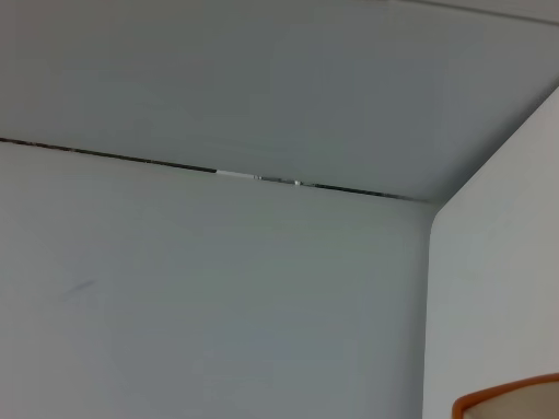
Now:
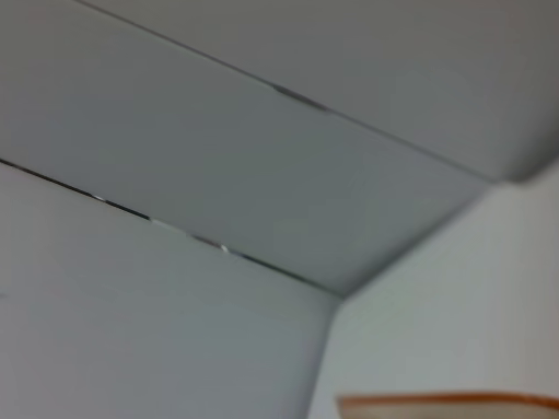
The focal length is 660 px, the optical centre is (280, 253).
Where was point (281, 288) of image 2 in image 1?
[369, 210]
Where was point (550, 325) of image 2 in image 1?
out of view
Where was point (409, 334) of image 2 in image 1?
[527, 229]
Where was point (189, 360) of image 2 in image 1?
[292, 306]
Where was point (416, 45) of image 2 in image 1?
out of view
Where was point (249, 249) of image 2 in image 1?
[326, 178]
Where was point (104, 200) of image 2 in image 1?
[166, 164]
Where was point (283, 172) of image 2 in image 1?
[344, 84]
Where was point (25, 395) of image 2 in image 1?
[141, 376]
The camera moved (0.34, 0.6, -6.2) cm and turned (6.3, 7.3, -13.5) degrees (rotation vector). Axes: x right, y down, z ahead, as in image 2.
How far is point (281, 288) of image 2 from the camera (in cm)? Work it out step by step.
In image 1: (369, 210)
Lens distortion: small
Corrected for the turn = (369, 210) rotated by (-6.3, -7.3, 13.5) degrees = (284, 294)
Shift in y = 294 - 288 = 6 px, too small to triangulate
Depth by eye: about 97.6 cm
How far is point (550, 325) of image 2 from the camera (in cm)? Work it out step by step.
In image 1: out of view, so can't triangulate
Depth by eye: about 45.9 cm
